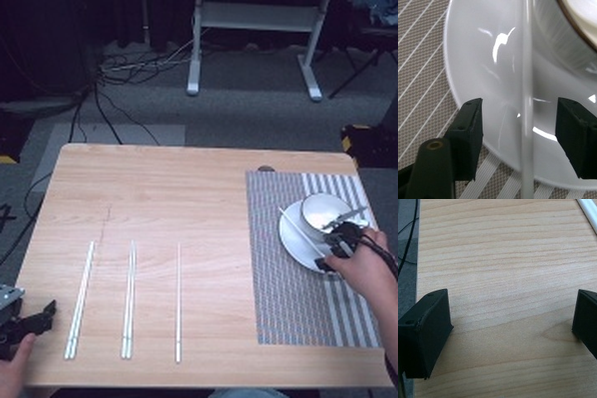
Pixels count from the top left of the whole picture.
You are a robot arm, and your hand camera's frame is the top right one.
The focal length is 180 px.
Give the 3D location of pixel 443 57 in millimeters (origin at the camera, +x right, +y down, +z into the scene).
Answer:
(-41, -31, 137)

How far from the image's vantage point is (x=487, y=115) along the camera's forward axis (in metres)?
0.097

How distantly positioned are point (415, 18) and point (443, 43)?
3.9 centimetres

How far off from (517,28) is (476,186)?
113mm

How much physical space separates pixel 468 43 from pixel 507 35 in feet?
0.093

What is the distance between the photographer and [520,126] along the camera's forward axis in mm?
99

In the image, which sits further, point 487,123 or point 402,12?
point 402,12

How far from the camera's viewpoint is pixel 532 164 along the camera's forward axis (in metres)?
0.111

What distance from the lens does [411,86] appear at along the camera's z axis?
5.25 inches

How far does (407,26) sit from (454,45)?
4.4 centimetres

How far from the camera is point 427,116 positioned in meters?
0.132

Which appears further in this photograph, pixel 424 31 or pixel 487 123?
pixel 424 31

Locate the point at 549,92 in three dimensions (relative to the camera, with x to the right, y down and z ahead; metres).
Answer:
(0.030, -0.004, 0.102)

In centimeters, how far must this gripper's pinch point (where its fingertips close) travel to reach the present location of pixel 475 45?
5.5

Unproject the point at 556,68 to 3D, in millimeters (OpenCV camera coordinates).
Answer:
(34, -18, 104)

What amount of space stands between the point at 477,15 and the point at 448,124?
8.1cm

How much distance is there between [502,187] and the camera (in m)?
0.131

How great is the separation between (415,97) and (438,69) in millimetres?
26

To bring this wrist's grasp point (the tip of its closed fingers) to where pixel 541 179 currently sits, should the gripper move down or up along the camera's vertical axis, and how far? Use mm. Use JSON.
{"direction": "down", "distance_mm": 46}

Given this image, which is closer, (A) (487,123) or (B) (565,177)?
(A) (487,123)

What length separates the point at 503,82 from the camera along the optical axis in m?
0.104

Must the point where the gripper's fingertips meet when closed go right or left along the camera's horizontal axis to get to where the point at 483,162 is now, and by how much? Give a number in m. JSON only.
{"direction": "left", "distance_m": 0.023}

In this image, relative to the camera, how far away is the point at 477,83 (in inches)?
4.74

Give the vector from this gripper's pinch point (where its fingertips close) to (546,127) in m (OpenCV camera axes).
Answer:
(0.022, 0.014, 0.017)

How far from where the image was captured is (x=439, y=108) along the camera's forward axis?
0.133 m
